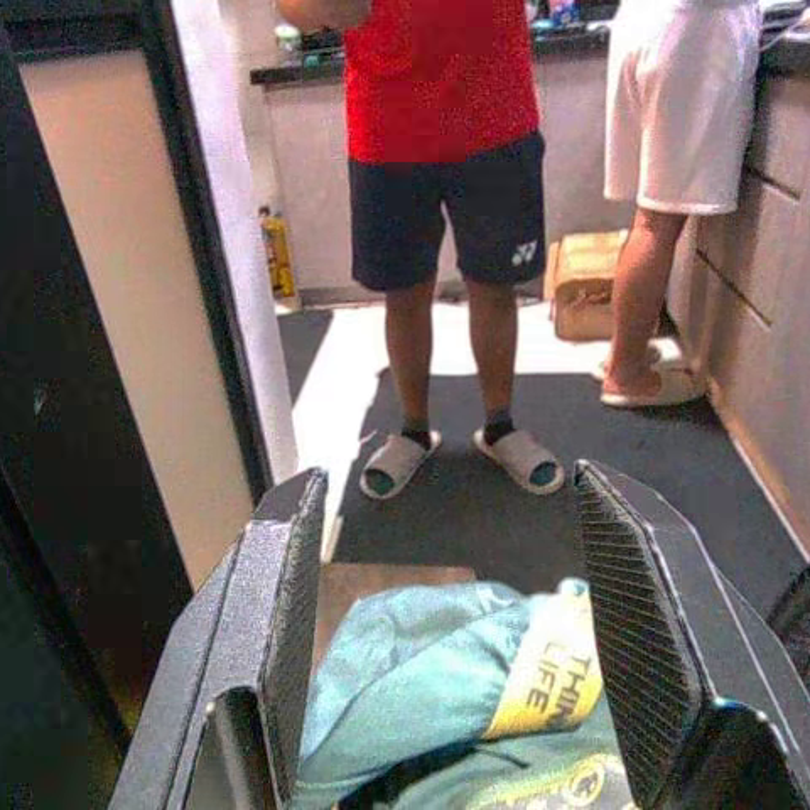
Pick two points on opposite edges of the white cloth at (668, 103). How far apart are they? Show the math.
True size ≈ 27.4 cm
Opposite edges: (609, 100), (753, 109)
Size in pixels = sqrt((753 - 609)^2 + (109 - 100)^2) = 144 px
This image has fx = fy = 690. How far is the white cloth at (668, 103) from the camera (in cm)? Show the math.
Distance = focal length * true size / size in pixels = 690 * 27.4 / 144 = 131.3 cm
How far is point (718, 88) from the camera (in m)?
1.330
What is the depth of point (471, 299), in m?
1.370
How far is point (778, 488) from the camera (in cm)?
132.1
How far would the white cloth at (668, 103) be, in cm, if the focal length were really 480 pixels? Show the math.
Distance = focal length * true size / size in pixels = 480 * 27.4 / 144 = 91.3 cm
